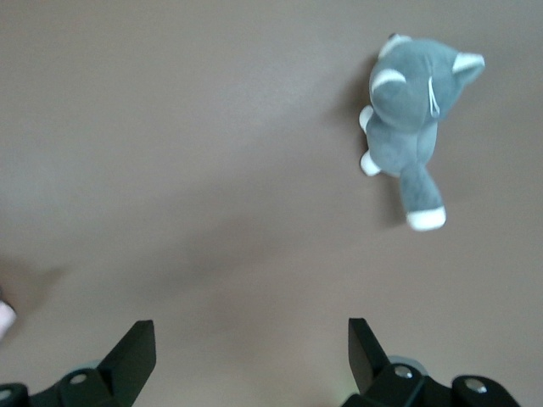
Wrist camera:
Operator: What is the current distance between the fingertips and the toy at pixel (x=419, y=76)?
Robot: 0.364 metres
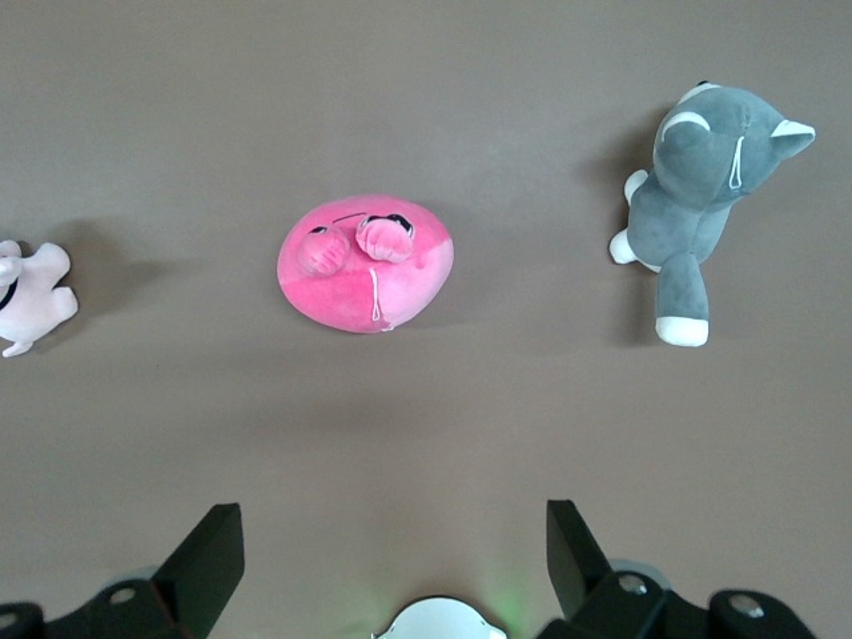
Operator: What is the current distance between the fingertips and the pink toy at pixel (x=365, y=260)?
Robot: 0.345 metres
